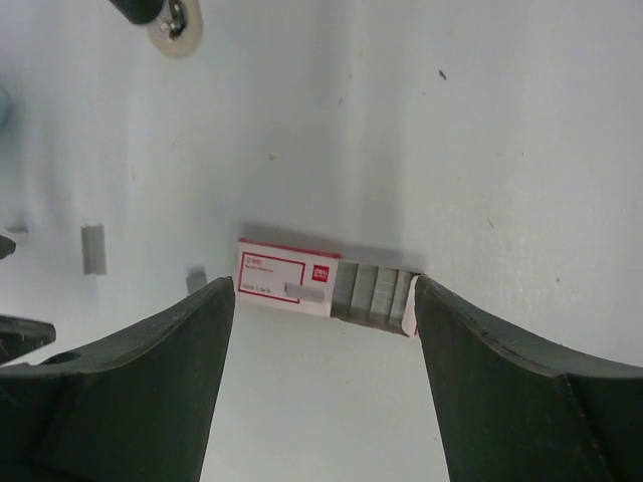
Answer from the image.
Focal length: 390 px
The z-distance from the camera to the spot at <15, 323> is 20.1 cm.
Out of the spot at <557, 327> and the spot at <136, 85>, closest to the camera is the spot at <557, 327>.
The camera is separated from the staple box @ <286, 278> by 24.7 cm.
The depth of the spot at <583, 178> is 22.0 cm.
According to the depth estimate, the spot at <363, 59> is 23.9 cm from the camera.
